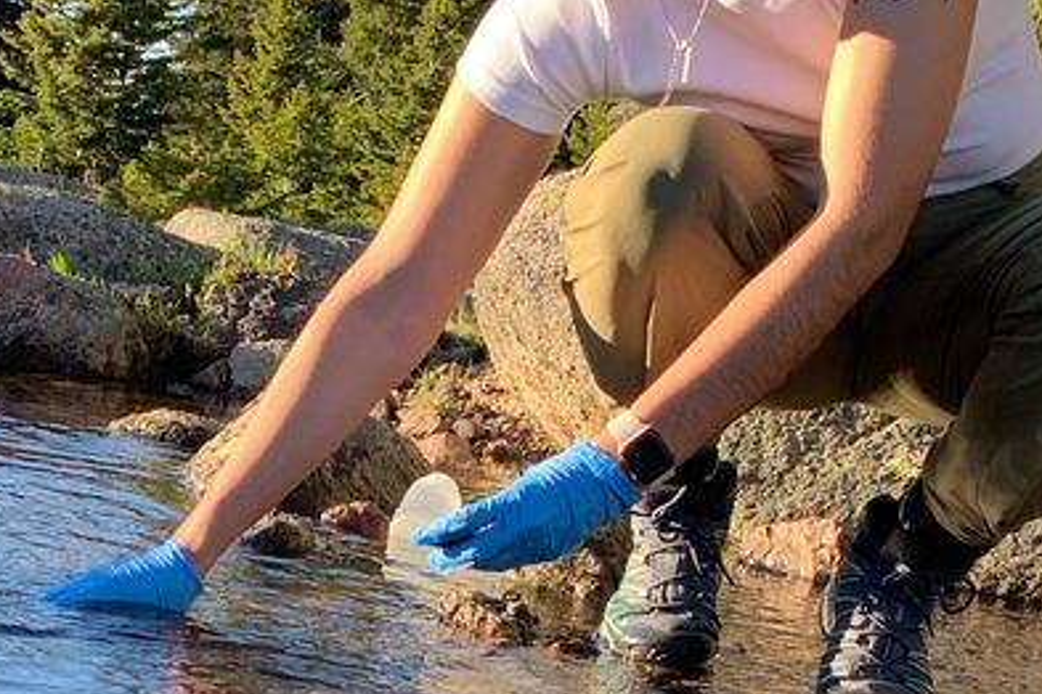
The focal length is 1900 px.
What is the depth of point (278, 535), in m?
4.414
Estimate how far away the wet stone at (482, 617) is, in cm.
362.3
